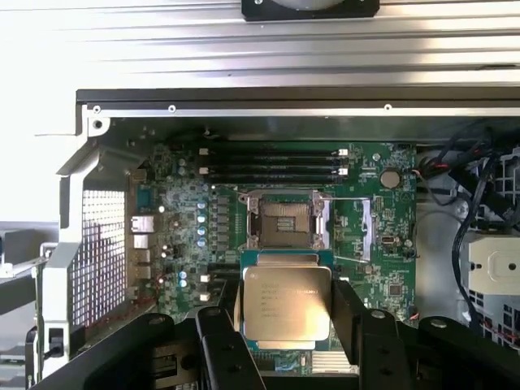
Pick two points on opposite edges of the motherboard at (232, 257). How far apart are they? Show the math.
Physical span ≈ 30.1 cm
Opposite edges: (131, 257), (414, 257)
Span in the image = 414 - 131 = 283 px
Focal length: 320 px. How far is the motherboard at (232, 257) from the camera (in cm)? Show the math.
Distance = focal length * physical span / span in the image = 320 * 30.1 / 283 = 34.0 cm
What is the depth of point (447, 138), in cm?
33.6
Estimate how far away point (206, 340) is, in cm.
8.8
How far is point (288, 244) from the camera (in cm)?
34.4
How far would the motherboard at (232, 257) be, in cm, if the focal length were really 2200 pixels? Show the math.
Distance = focal length * physical span / span in the image = 2200 * 30.1 / 283 = 234.0 cm
